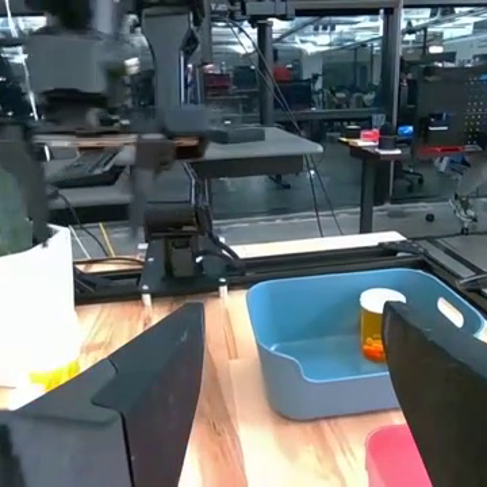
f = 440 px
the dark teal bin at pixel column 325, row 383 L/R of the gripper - right
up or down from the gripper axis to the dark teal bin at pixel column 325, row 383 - down
